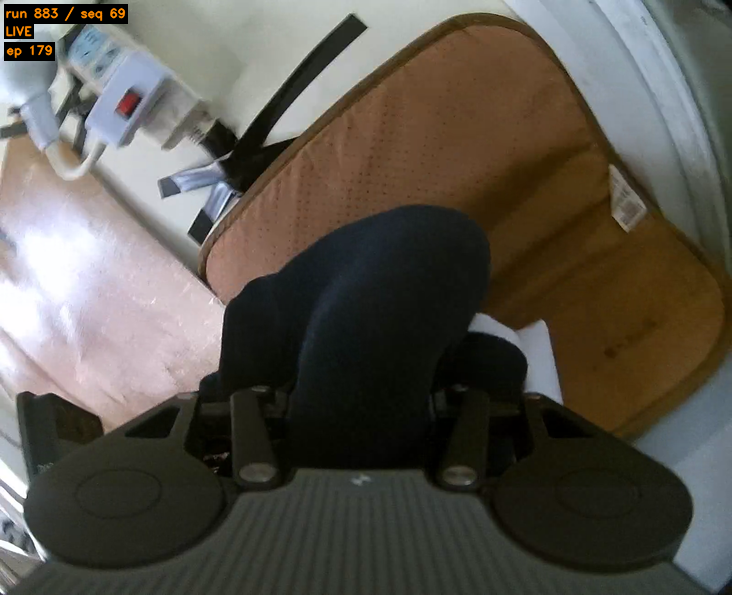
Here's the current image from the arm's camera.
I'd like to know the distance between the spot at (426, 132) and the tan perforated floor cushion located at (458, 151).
2.5 cm

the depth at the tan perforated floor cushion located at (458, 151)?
20.8 cm

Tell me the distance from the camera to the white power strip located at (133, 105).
16.3 cm

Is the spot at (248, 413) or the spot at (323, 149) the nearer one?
The spot at (248, 413)

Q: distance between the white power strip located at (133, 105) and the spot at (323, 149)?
14.0 cm

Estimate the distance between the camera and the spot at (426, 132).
20.4 cm

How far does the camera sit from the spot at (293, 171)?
22.4 cm

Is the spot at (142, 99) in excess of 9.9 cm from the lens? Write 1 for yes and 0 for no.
1

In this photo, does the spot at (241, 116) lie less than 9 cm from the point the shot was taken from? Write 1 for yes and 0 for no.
0

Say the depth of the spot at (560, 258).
22.4 cm

